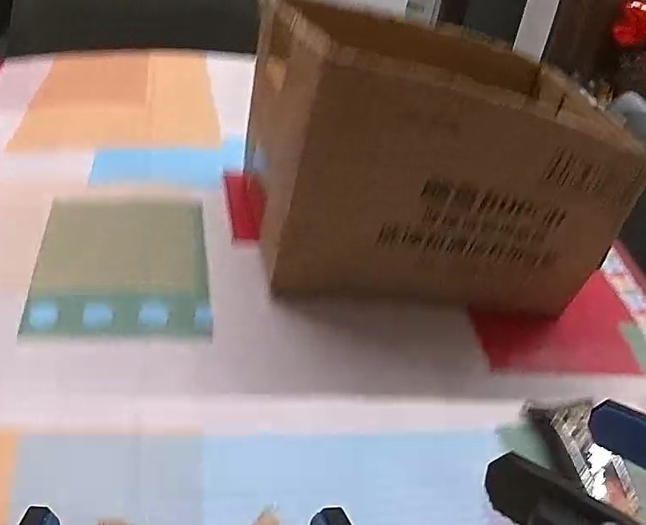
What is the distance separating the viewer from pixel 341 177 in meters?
0.254

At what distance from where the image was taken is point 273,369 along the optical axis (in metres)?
0.263

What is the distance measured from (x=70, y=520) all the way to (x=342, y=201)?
198 mm

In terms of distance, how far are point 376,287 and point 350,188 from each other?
0.076m

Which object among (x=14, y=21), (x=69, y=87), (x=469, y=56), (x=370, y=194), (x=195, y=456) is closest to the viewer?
(x=195, y=456)

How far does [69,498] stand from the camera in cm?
17.9

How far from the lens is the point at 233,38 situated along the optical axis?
0.714 meters

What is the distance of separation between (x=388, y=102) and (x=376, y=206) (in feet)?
0.198

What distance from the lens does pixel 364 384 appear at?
0.890 feet

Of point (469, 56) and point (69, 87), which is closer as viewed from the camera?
point (469, 56)

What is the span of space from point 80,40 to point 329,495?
0.694 meters

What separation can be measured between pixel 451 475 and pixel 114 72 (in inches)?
21.21

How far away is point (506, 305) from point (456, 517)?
0.164 metres

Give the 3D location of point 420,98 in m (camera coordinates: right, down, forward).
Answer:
(0.048, -0.077, 0.230)

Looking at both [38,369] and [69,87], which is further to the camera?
[69,87]

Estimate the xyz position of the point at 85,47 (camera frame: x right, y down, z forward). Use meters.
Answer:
(-0.310, -0.329, 0.646)

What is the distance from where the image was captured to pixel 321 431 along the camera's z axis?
9.50 inches

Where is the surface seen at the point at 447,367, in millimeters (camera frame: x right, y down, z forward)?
(76, 59, 299)

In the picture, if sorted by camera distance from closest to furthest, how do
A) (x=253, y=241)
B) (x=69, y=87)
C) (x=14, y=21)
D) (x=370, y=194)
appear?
(x=370, y=194)
(x=253, y=241)
(x=69, y=87)
(x=14, y=21)

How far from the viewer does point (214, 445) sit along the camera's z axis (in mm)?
219

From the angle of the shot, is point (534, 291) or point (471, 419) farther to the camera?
point (534, 291)

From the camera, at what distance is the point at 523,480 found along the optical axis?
0.424ft

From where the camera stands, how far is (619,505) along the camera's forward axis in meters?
0.239
